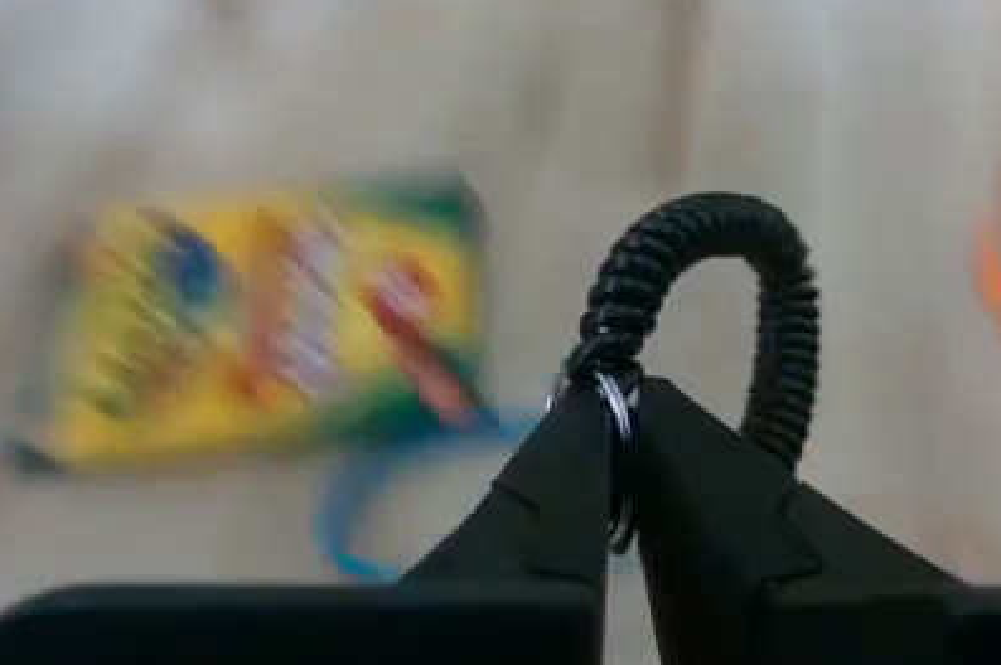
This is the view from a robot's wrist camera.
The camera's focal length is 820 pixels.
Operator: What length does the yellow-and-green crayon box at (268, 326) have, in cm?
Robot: Along its longest axis, the yellow-and-green crayon box at (268, 326) measures 11.5 cm.
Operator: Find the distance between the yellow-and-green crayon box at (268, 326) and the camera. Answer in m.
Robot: The yellow-and-green crayon box at (268, 326) appears at a camera distance of 0.198 m.
